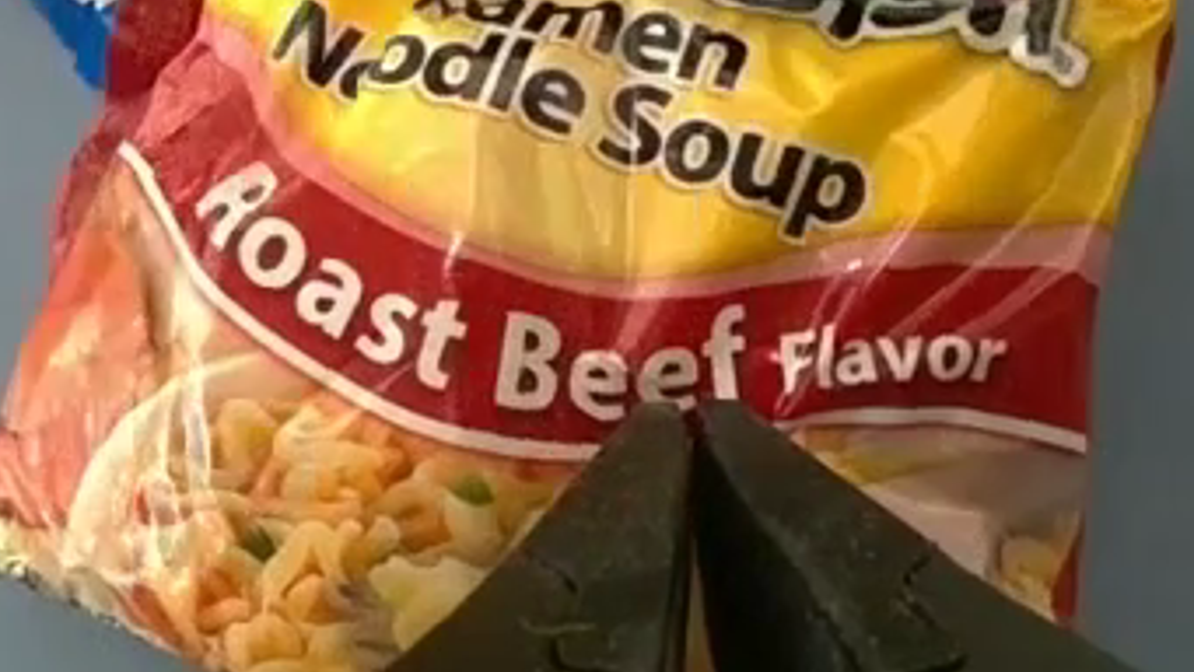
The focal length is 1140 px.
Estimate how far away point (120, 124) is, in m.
0.119
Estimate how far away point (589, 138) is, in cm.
10.4
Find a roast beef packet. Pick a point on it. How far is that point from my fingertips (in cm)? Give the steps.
Where the fingertips would meet: pixel (696, 454), depth ≈ 11.0 cm
Roast beef packet: pixel (621, 281), depth ≈ 10.3 cm
Ahead = object depth − fingertip depth = 10.3 − 11.0 = -0.7 cm
Right of the fingertips ≈ -0.7 cm
Down from the fingertips ≈ -1.7 cm
Distance = √(ahead² + right² + down²) = √((-0.7)² + (-0.7)² + (-1.7)²) = 2.0 cm
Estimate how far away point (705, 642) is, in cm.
9.5
